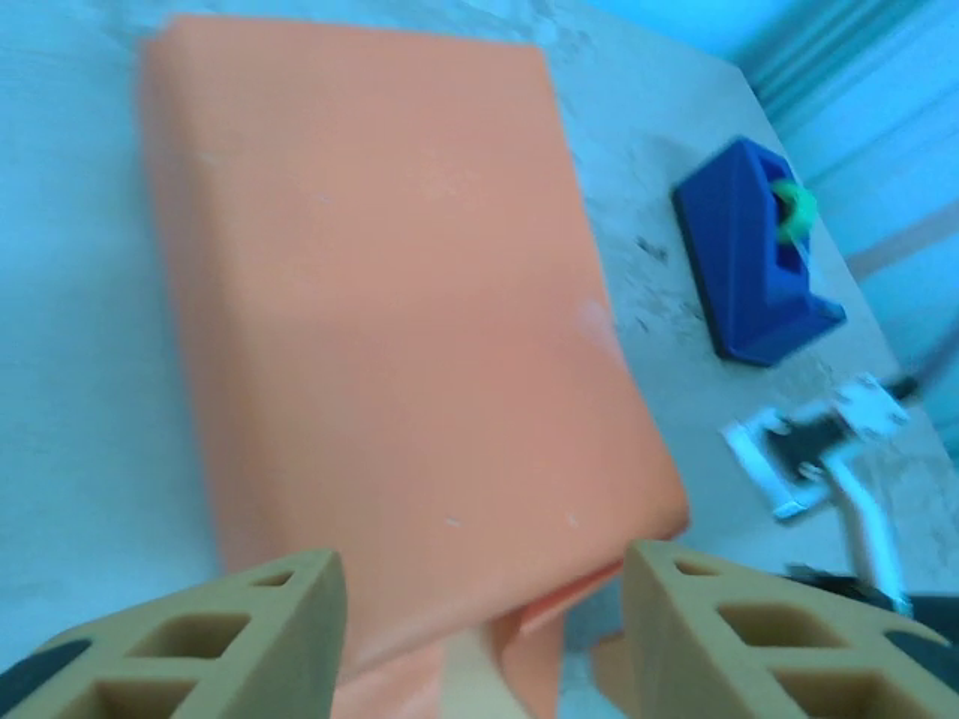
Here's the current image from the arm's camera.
How much approach distance remains between the fingertips and the tape dispenser at (751, 253)? No need to be exact.
317 mm
What distance along the pointing axis separates the jaws from the paper at (390, 345)? No need to be exact.
92 mm
Tell me which way, left or right, the TCP should go for the paper at (390, 345).
Left
Left or right of the gripper: the tape dispenser at (751, 253)?
Right
